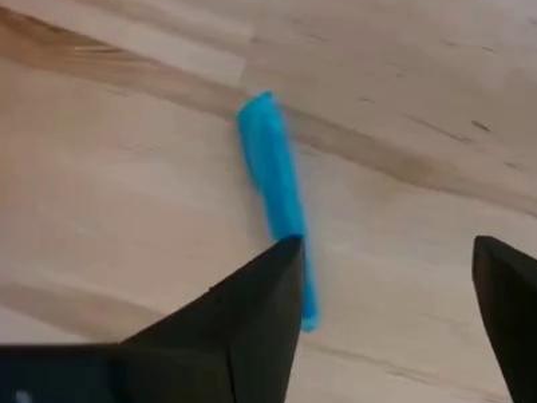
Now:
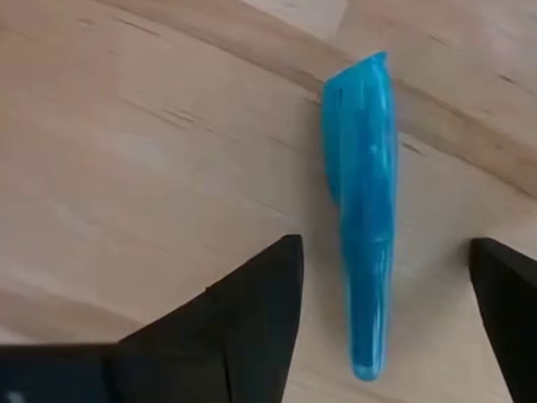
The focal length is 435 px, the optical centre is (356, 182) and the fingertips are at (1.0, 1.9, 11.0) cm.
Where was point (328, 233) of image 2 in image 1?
[259, 217]
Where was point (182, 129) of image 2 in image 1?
[147, 155]
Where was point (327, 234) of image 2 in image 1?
[258, 218]
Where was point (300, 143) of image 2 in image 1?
[231, 158]
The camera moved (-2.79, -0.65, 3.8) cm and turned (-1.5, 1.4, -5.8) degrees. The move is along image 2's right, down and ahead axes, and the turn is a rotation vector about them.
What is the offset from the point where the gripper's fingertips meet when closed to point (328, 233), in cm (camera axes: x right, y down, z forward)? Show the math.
In image 1: (259, 217)
Lens distortion: small
Corrected for the turn = (259, 217) rotated by (1.5, -1.4, 5.8) degrees = (245, 195)
Shift in x = 245 - 328 = -83 px
Pixels from centre = 245 - 356 = -111 px
Depth = (focal length · move right - pixels from centre · move ahead) / shift = (435 · (-2.79) - (-111) · 3.8) / (-83) = (-1213.65 - (-421.8)) / (-83) = -791.85 / (-83) = 9.5 cm
Right of the camera = (x - centre x) · depth / focal length = (328 - 356) · 9.5 / 435 = -0.6 cm
Down from the camera = (y - centre y) · depth / focal length = (233 - 182) · 9.5 / 435 = 1.1 cm
From the fingertips = (right, down, depth) - fingertips = (-0.6, 1.1, 9.5) - (1.0, 1.9, 11.0) = (-1.6, -0.8, -1.5) cm
Would the fingertips close on that exact spot? maybe
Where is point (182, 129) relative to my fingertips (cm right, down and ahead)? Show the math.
In image 1: (147, 155)
Lens distortion: small
Corrected for the turn = (147, 155) rotated by (1.5, -1.4, 5.8) degrees = (138, 121)
Shift in x = 138 - 182 = -44 px
Pixels from centre = 138 - 356 = -218 px
Depth = (focal length · move right - pixels from centre · move ahead) / shift = (435 · (-2.79) - (-218) · 3.8) / (-44) = (-1213.65 - (-828.4)) / (-44) = -385.25 / (-44) = 8.8 cm
Right of the camera = (x - centre x) · depth / focal length = (182 - 356) · 8.8 / 435 = -3.5 cm
Down from the camera = (y - centre y) · depth / focal length = (129 - 182) · 8.8 / 435 = -1.1 cm
From the fingertips = (right, down, depth) - fingertips = (-3.5, -1.1, 8.8) - (1.0, 1.9, 11.0) = (-4.5, -3.0, -2.2) cm
Would the fingertips close on that exact spot? no
